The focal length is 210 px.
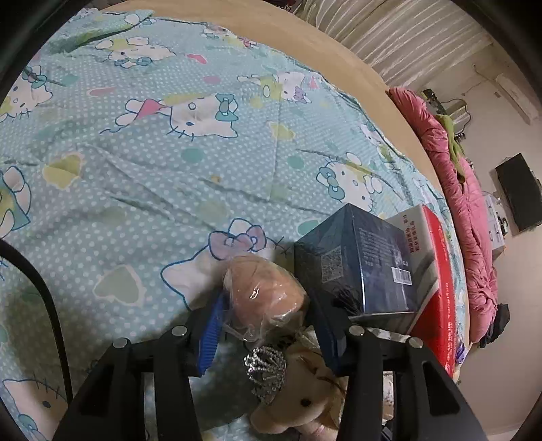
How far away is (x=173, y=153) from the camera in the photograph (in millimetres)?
135

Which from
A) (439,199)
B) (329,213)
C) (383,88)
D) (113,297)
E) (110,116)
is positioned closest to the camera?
(113,297)

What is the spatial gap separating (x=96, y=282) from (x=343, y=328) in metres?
0.129

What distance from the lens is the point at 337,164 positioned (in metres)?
0.243

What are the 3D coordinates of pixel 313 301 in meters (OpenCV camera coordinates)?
(0.023, 0.033, 0.103)

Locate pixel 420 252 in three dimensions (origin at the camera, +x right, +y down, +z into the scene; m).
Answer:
(0.126, 0.013, 0.140)

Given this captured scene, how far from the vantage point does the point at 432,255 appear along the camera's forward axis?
13.1 cm

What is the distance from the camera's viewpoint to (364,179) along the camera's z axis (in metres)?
0.266

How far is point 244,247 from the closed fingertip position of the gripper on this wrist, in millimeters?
36

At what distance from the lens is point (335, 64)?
46.2cm

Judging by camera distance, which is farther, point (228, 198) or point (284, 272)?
point (228, 198)

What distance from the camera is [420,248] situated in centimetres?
14.0

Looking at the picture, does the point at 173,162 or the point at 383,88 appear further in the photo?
the point at 383,88

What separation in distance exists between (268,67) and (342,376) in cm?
36.7

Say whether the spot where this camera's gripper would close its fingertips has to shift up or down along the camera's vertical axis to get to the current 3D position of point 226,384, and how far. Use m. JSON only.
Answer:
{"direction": "down", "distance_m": 0.055}

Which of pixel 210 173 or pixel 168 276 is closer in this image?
pixel 168 276

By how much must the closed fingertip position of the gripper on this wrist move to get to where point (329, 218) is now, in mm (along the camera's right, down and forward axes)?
(43, -48, 13)

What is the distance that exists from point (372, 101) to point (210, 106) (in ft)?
1.875

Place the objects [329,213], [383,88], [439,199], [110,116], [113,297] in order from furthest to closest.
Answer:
[383,88], [439,199], [329,213], [110,116], [113,297]

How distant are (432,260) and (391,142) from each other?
16.24 inches

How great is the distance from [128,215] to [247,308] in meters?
0.090

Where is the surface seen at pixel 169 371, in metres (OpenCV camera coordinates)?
(-0.033, 0.045, 0.053)

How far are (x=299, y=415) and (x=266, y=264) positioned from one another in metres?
0.085

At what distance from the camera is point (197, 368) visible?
0.207 ft

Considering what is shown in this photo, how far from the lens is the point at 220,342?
11.2 centimetres

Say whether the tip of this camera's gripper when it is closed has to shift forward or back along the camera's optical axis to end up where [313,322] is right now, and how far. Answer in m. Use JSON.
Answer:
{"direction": "back", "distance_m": 0.033}

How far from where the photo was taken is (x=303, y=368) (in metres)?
0.089
